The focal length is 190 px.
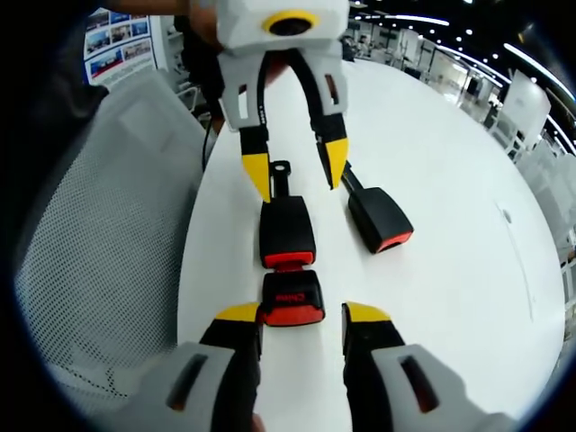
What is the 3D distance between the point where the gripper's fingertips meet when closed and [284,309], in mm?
13

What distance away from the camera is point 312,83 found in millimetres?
119

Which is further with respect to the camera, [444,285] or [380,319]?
[444,285]

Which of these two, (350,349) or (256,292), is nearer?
(350,349)

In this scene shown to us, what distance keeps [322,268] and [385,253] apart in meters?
0.073

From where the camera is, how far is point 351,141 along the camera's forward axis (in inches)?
11.82

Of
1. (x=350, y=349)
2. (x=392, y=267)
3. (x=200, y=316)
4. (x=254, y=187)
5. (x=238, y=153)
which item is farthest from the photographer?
(x=238, y=153)

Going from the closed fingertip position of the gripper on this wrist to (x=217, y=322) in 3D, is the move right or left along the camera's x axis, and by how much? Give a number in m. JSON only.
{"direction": "left", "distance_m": 0.041}

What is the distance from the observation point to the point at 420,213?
0.216 meters

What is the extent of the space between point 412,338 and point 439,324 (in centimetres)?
4.1

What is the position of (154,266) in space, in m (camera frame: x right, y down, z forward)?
(-0.152, 0.051, 0.163)

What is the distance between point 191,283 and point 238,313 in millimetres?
111

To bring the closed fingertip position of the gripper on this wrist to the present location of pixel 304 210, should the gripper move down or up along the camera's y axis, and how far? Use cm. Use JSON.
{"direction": "up", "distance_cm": 7.1}

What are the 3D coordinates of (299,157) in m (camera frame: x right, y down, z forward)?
(0.008, -0.091, 0.271)

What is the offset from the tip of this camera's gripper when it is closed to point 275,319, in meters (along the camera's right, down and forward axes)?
(-0.018, 0.013, 0.004)

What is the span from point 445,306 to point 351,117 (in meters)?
0.386

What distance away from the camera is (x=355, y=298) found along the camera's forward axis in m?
0.162

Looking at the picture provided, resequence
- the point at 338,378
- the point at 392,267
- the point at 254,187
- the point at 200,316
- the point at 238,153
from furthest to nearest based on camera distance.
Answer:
the point at 238,153, the point at 254,187, the point at 392,267, the point at 200,316, the point at 338,378

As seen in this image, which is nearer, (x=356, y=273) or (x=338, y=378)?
(x=338, y=378)

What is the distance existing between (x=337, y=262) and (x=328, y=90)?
0.511ft

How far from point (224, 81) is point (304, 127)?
0.242m

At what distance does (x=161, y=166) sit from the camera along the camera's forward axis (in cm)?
19.8

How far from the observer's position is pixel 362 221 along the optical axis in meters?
0.189

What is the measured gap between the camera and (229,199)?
0.744 feet

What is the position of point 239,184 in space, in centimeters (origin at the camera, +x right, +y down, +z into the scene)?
(-7.1, -4.7, 24.1)

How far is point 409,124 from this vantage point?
0.370 meters

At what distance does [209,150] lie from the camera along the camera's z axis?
295 millimetres
